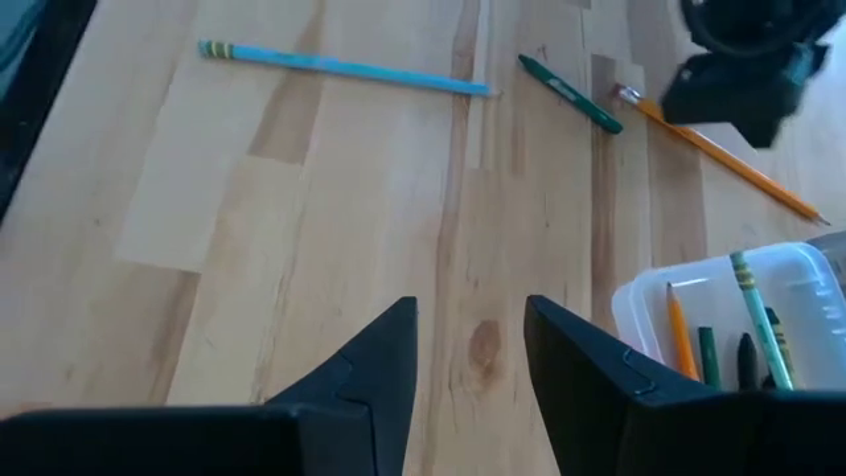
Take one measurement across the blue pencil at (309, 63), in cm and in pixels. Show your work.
Real size: about 17.8 cm
Edge pixels: (198, 47), (490, 89)
Apparent size = sqrt((490 - 198)^2 + (89 - 47)^2) = 295 px
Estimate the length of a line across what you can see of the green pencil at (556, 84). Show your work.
Real size: about 8.8 cm
Edge pixels: (518, 56), (620, 132)
Apparent size = sqrt((620 - 518)^2 + (132 - 56)^2) = 127 px
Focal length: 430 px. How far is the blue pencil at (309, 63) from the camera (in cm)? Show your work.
Depth = focal length * real size / apparent size = 430 * 17.8 / 295 = 25.9 cm
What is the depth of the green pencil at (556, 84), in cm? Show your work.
Depth = focal length * real size / apparent size = 430 * 8.8 / 127 = 29.8 cm
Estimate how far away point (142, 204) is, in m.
0.222
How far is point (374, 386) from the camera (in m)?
0.063
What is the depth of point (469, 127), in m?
0.275
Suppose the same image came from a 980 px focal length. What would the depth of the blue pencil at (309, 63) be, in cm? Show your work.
Depth = focal length * real size / apparent size = 980 * 17.8 / 295 = 59.1 cm
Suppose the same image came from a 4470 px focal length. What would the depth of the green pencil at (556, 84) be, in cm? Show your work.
Depth = focal length * real size / apparent size = 4470 * 8.8 / 127 = 309.7 cm
